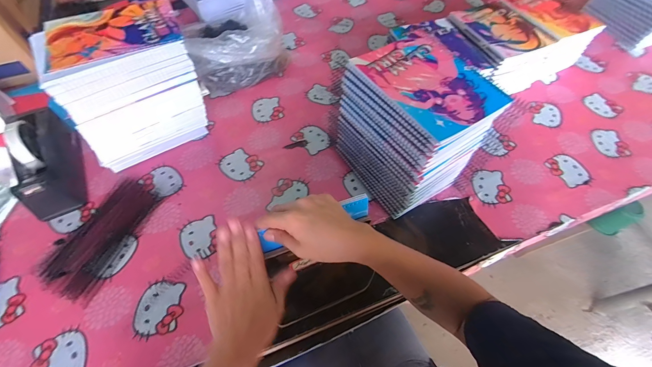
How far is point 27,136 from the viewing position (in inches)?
21.79

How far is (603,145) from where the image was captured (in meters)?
0.707

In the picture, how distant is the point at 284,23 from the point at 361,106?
610mm

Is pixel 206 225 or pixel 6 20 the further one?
pixel 6 20

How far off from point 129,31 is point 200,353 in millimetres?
527

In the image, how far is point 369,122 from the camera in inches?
19.67

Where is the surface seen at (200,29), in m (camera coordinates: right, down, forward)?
(-0.326, -0.401, 0.800)

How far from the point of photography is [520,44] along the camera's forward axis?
0.691 meters

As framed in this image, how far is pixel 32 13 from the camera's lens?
2.711 feet

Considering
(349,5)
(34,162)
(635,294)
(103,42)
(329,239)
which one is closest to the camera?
(329,239)

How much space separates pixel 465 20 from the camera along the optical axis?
75.4 centimetres

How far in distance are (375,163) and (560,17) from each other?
27.20 inches

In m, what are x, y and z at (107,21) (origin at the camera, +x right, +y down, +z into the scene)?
(-0.368, -0.275, 0.524)

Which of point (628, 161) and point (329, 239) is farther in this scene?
point (628, 161)

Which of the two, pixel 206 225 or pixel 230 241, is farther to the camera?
pixel 206 225

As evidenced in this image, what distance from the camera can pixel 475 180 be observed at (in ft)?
2.083

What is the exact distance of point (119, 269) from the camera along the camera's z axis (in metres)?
0.534

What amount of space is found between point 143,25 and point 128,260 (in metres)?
0.402

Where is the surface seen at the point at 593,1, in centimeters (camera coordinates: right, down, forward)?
(83.5, -56.8, 94.3)

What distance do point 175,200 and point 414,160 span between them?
0.456 metres

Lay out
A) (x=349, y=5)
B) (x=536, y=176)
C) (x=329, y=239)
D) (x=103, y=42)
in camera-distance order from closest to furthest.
(x=329, y=239), (x=103, y=42), (x=536, y=176), (x=349, y=5)

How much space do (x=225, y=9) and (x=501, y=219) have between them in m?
0.862

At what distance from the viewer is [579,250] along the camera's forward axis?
1.518 meters
